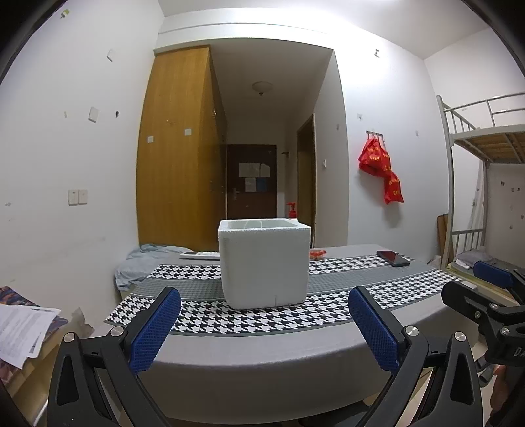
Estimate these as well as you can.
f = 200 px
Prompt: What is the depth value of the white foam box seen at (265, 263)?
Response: 36.5 cm or so.

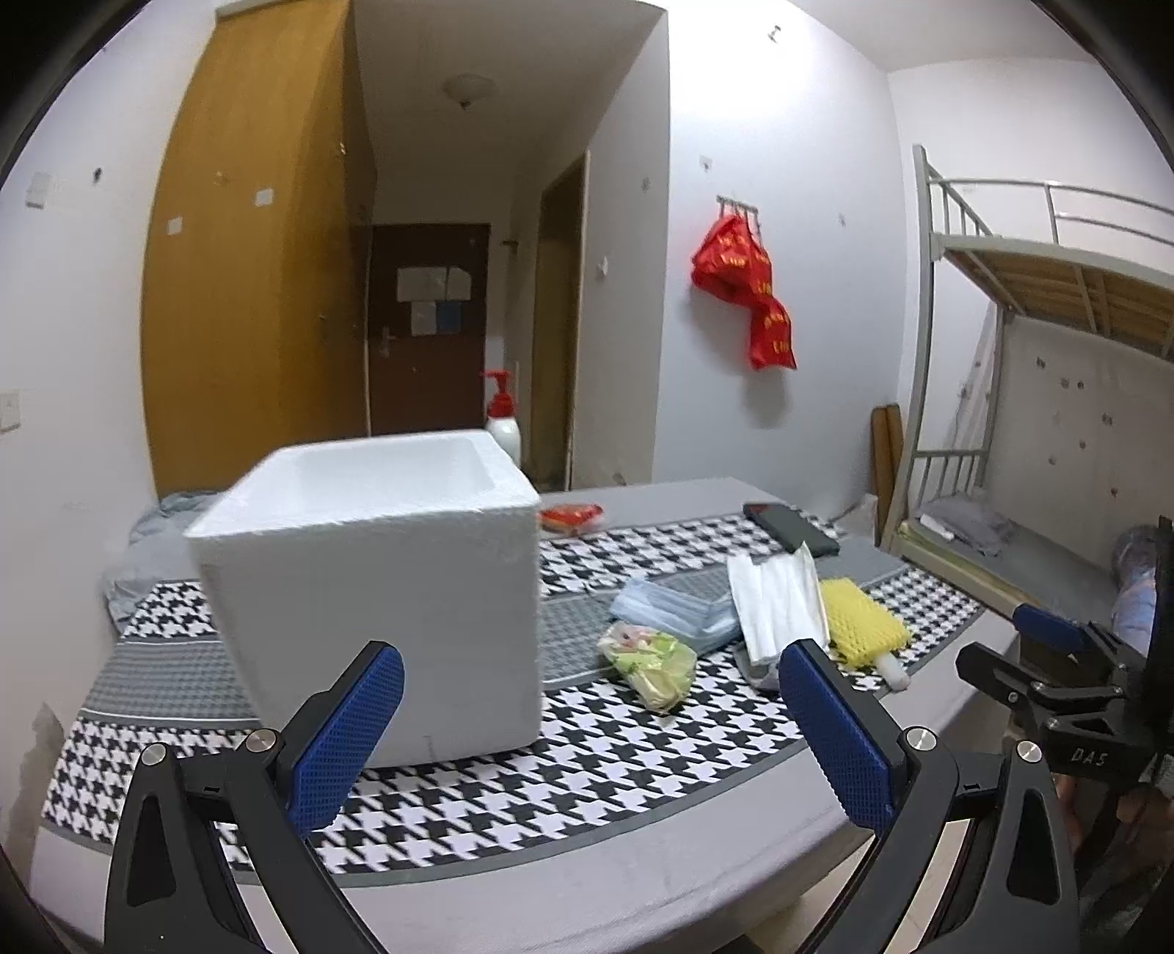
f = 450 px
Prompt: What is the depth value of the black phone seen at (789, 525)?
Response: 58.0 cm or so.

